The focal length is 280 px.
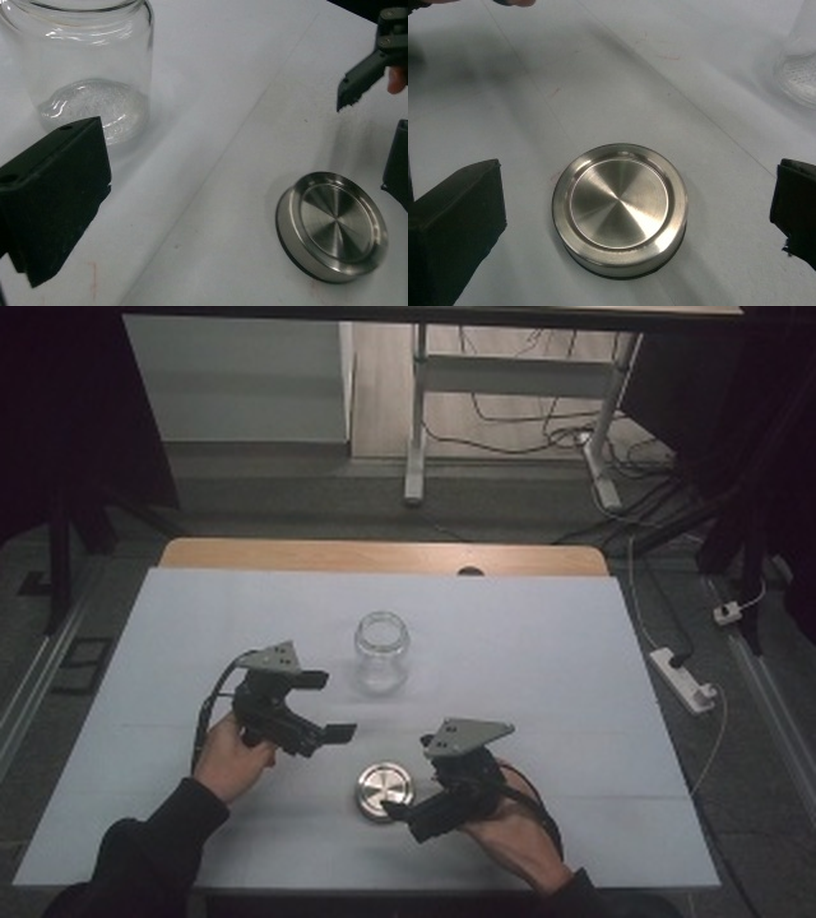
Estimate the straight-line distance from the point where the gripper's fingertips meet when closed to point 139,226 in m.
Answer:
0.10

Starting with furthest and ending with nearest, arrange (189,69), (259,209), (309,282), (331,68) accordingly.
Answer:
(331,68) > (189,69) > (259,209) > (309,282)

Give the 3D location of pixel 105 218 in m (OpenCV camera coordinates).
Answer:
(-0.058, 0.039, 0.169)

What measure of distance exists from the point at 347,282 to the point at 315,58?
255mm

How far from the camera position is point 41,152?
0.229 ft

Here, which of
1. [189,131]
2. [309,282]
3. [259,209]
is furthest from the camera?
[189,131]

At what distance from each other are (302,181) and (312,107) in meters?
0.11

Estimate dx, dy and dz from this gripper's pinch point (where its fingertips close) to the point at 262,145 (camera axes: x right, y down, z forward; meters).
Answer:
(0.033, -0.001, 0.118)

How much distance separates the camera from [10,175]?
0.06m

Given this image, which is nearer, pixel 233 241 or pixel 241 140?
pixel 233 241

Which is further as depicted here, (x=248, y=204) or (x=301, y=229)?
(x=248, y=204)

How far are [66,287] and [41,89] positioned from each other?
110 mm

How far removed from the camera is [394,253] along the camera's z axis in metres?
0.19

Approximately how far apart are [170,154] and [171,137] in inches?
0.65

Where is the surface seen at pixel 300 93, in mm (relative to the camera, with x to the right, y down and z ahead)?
(99, -61, 276)

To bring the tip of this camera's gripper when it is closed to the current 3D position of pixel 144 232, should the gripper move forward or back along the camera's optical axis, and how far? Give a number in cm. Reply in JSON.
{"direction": "forward", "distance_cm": 6.1}

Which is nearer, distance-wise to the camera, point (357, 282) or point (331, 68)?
point (357, 282)

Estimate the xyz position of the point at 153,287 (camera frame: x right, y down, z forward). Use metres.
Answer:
(-0.027, 0.072, 0.151)

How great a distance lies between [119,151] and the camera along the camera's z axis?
19.8cm

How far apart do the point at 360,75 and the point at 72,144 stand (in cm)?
17.0

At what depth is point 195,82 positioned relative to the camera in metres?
0.26

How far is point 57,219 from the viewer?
0.07 meters

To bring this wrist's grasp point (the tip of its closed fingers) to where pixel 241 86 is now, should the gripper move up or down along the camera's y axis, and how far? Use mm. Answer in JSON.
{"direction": "up", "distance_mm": 60}

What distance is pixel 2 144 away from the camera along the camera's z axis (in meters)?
0.19

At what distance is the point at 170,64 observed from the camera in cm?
26.3

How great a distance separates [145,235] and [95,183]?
94 mm

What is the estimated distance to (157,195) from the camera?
183mm
